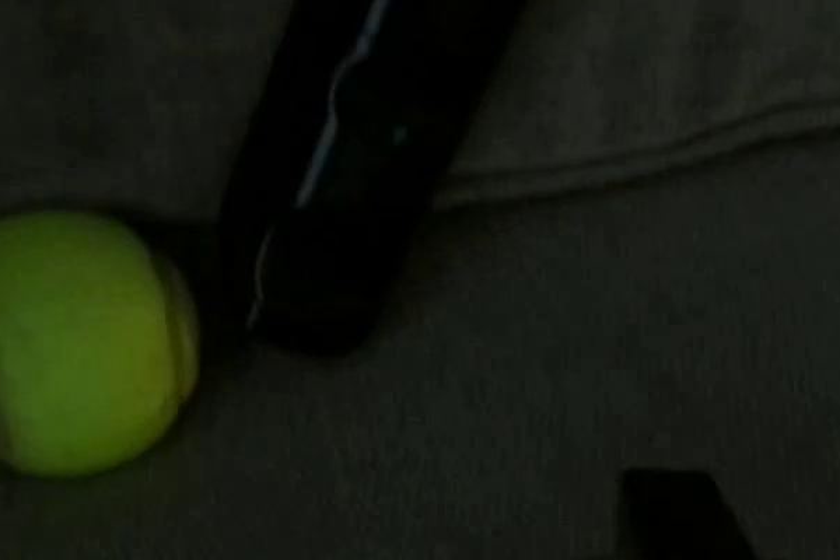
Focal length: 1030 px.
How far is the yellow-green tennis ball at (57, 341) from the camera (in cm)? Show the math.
Physical size: about 6.1 cm
Endpoints: (57, 210), (57, 478)
Size in pixels = 478 - 210 = 268 px
Depth = focal length * physical size / size in pixels = 1030 * 6.1 / 268 = 23.4 cm
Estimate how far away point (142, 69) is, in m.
0.23
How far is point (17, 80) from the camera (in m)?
0.22
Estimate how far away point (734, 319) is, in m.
0.28
